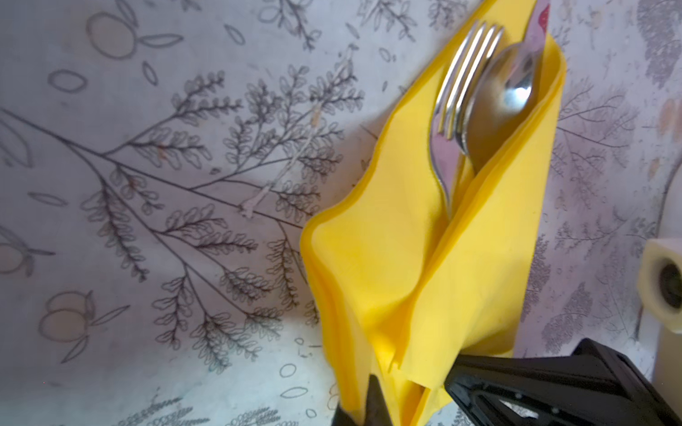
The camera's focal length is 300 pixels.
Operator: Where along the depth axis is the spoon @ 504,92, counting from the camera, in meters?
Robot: 0.12 meters.
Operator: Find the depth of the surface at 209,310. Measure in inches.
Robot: 4 inches.
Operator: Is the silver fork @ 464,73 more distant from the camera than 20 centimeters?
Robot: No.
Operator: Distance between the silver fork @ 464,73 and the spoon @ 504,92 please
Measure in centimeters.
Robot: 2 centimeters.
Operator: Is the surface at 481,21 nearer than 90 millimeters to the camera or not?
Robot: No.
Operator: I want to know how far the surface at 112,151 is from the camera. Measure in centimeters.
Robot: 8 centimeters.
